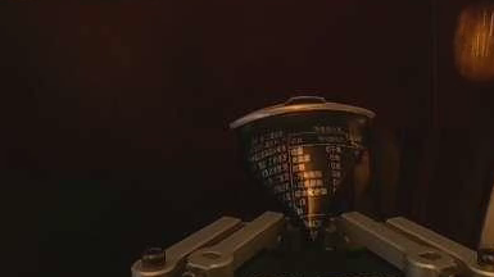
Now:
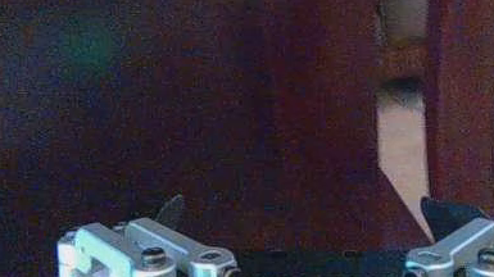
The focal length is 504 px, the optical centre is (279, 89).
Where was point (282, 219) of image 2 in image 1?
out of view
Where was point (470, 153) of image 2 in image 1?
out of view
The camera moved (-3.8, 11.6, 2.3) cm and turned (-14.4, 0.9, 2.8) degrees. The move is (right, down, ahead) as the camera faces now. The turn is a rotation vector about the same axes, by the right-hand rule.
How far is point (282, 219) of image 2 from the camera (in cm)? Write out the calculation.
Match in image 1: out of view, so can't triangulate
Depth: about 85.0 cm
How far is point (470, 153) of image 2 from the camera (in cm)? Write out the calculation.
Match in image 1: out of view, so can't triangulate
Depth: about 49.9 cm
